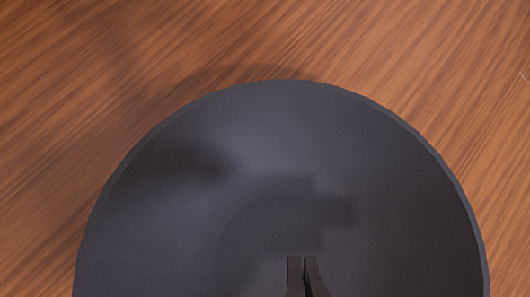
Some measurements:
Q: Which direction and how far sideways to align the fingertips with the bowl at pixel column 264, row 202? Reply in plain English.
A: The side offset from the fingertips to the bowl works out to 0.7 inches left.
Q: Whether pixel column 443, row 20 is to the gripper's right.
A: Yes
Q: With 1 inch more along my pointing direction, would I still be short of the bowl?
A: Yes
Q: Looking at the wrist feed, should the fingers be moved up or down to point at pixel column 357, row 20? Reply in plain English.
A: In this camera frame, the fingers aim at pixel column 357, row 20 once they move up.
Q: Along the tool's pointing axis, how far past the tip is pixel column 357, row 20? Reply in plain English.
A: Moving straight along its axis, the tool tip reaches the level of pixel column 357, row 20 after 4.7 inches.
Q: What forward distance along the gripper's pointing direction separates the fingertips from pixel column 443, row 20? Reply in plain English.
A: Along the tool axis, pixel column 443, row 20 sits beyond the tool tip by 5.1 inches.
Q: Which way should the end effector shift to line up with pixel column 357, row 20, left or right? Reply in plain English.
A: Horizontally, pixel column 357, row 20 is offset from the gripper to the right.
